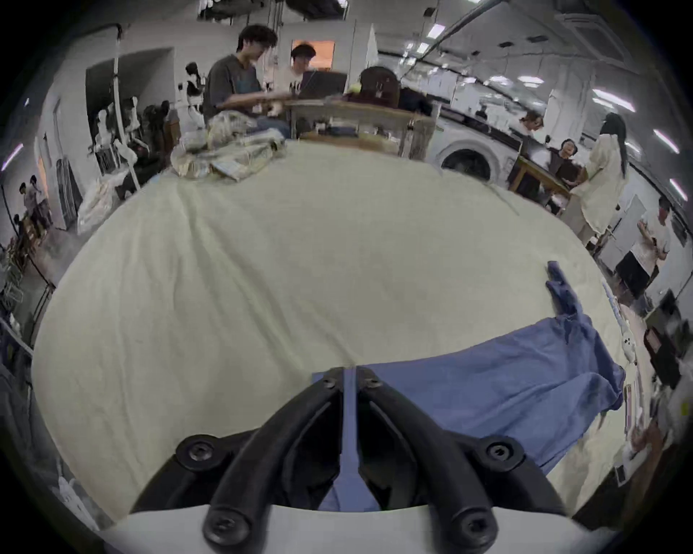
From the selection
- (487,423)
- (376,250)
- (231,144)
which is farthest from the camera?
(231,144)

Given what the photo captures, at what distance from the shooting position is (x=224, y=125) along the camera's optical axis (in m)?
0.424

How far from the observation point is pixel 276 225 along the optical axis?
1.009 ft

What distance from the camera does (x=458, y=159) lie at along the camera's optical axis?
3.259 feet

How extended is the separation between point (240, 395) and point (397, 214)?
376mm

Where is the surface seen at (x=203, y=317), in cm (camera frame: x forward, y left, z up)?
(19.4, 16.1, -4.6)

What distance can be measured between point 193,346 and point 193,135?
64.8 centimetres

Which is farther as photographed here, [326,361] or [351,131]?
[351,131]

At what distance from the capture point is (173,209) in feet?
1.034

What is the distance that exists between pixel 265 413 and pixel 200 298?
0.153m

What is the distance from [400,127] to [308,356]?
4.485ft

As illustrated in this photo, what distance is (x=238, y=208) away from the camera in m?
0.331

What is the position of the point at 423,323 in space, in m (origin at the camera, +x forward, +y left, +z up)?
(0.226, -0.089, -0.054)

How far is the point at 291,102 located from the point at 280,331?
1.231m

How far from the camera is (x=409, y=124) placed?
0.972m

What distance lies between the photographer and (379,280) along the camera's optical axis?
26.0cm

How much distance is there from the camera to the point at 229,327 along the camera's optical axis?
7.61 inches

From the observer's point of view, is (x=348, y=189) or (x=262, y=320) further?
(x=348, y=189)

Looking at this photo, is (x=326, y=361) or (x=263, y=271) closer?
(x=326, y=361)

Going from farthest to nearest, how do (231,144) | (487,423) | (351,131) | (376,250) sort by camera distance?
(351,131) > (231,144) > (376,250) > (487,423)

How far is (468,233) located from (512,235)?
0.179 meters

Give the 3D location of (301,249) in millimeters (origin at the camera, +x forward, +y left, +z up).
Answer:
(279, 63, 39)

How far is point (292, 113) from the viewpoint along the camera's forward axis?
107.6 centimetres
